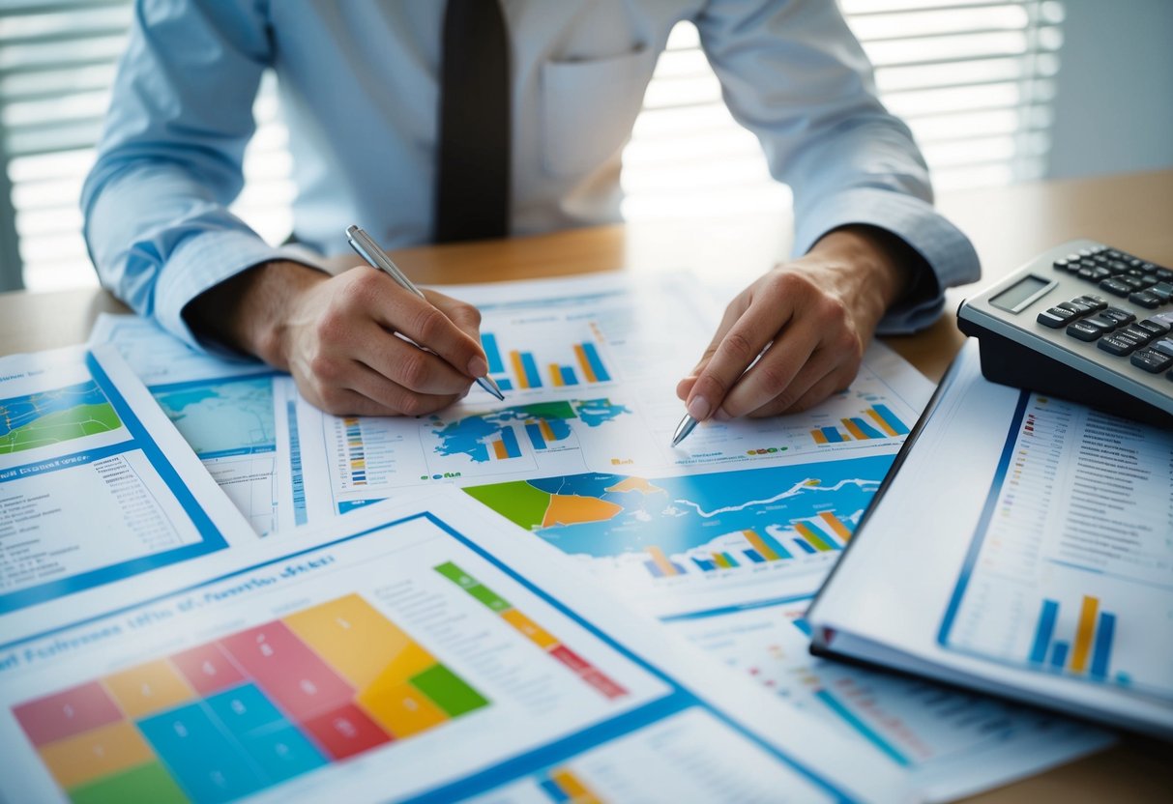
ok so the silver pen located at (401, 280) and pixel (351, 537), which one is further away from the camera in this shot
A) the silver pen located at (401, 280) B) pixel (351, 537)
A
ok so pixel (667, 622) and pixel (828, 333), which one is further away from the camera in this shot
A) pixel (828, 333) B) pixel (667, 622)
A
distance from camera to pixel (1001, 538)?
A) 23.3 inches B) 51.1 inches
A
